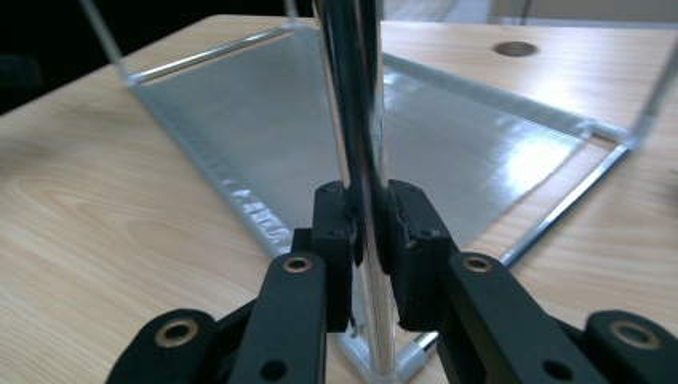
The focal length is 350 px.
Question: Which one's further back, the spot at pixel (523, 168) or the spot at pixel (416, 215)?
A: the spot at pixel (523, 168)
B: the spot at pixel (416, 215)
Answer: A

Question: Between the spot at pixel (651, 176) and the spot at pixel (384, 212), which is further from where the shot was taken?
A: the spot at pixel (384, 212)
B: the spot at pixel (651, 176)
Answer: B

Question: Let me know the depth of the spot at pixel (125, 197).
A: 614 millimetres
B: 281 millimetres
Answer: B

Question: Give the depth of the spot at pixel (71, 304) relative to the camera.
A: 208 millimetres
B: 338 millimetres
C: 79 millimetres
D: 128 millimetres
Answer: A

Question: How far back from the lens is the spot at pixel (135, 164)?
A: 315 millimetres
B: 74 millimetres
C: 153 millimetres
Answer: A

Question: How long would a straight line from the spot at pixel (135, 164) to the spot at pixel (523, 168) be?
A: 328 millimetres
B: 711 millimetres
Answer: A

